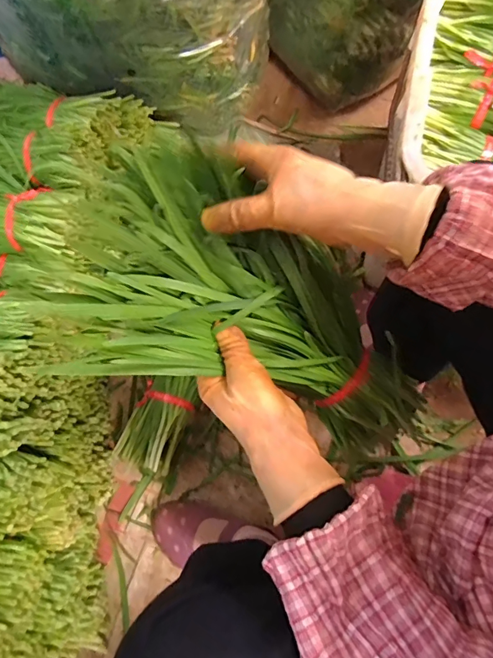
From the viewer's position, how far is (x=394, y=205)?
0.308 m

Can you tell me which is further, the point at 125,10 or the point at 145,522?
the point at 145,522

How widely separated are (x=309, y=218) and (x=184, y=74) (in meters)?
0.585

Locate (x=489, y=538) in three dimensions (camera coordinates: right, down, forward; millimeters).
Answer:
(175, 151, 326)

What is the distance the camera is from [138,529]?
721 mm

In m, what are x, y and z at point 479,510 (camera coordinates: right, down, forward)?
(0.173, 0.134, 0.335)

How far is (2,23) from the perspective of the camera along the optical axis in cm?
70.6

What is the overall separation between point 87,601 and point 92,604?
1.3 centimetres

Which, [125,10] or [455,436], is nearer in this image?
[125,10]

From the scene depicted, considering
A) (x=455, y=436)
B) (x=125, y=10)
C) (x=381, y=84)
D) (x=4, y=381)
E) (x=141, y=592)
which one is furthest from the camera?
(x=381, y=84)

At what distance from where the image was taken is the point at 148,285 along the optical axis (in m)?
0.350

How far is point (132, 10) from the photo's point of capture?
0.616 metres

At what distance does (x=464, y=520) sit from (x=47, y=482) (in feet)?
1.662

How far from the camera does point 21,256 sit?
2.163 ft

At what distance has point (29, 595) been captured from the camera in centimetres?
54.3

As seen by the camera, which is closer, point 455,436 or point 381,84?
point 455,436

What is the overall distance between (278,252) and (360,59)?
0.630m

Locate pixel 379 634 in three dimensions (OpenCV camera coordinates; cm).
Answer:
(8.3, 19.1, 28.2)

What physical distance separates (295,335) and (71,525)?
43.9 centimetres

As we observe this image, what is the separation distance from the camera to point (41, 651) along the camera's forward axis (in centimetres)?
56.2

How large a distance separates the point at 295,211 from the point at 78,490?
528 mm

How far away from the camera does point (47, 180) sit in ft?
2.274

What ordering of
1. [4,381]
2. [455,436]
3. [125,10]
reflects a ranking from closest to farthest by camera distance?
[4,381] → [125,10] → [455,436]
